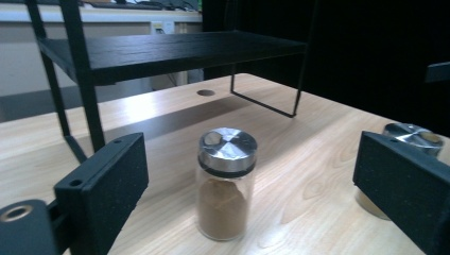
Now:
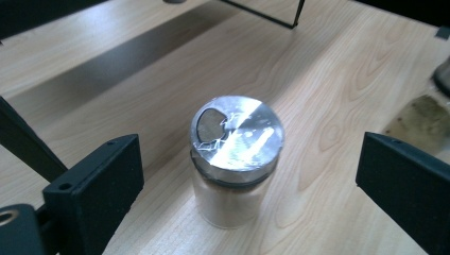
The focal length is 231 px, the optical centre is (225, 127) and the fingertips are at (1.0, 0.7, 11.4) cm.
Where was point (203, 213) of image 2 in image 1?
[199, 224]
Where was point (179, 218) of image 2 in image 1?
[181, 227]
